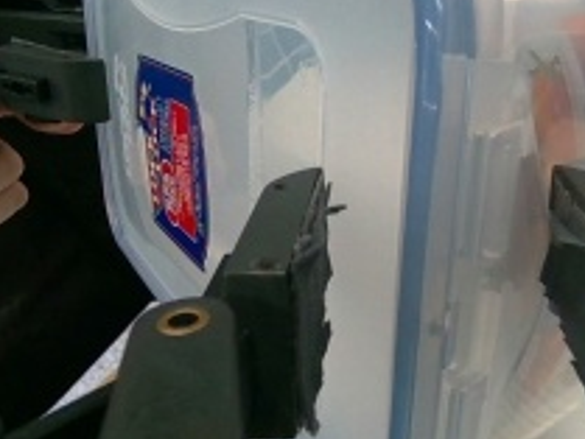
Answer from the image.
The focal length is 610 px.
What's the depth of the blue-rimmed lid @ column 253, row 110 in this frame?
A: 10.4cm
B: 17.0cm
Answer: B
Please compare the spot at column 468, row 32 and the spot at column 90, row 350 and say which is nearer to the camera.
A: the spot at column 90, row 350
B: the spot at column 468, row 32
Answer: B
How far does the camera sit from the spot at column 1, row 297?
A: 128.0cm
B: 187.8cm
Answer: A
